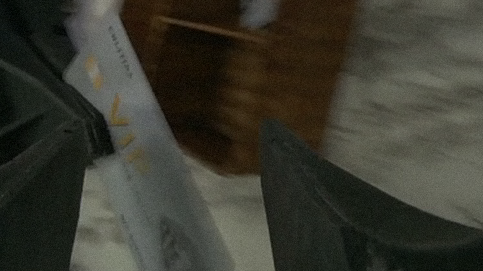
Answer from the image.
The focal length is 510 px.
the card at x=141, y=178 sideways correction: 1.0 centimeters left.
